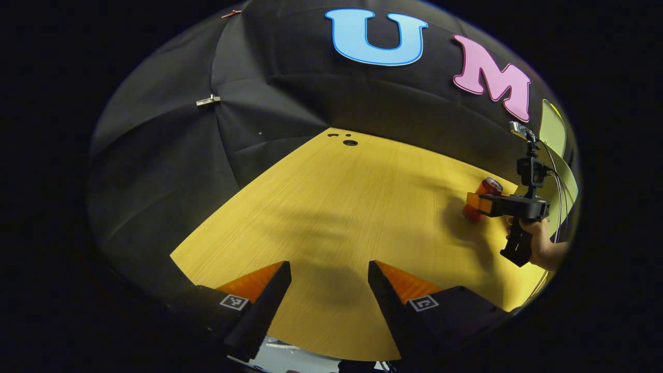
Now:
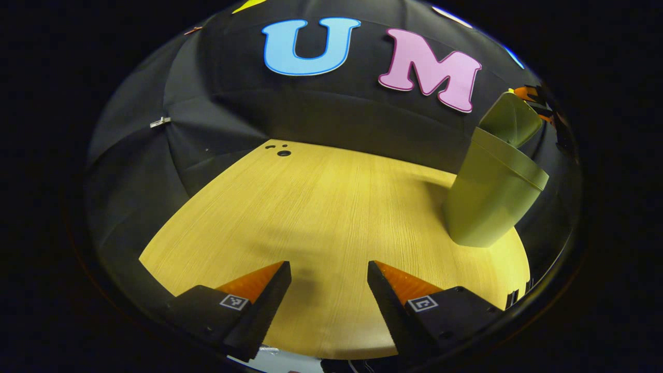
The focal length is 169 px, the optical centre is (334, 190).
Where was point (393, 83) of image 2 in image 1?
[467, 85]
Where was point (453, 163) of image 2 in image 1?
[509, 169]
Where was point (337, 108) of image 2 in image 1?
[411, 102]
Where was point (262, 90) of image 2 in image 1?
[330, 75]
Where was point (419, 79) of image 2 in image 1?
[488, 85]
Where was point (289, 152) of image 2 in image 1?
[355, 142]
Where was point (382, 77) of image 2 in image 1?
[456, 78]
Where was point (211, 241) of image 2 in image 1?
[281, 238]
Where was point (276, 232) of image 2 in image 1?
[365, 230]
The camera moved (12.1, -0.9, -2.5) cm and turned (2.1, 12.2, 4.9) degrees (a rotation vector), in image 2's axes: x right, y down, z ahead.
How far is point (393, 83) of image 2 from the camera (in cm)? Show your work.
Same point in image 1: (467, 85)
Lens distortion: too large to triangulate
Depth by eye ≈ 41.8 cm
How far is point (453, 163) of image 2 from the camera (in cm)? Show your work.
Same point in image 1: (509, 169)
Lens distortion: too large to triangulate
Depth by eye ≈ 60.2 cm
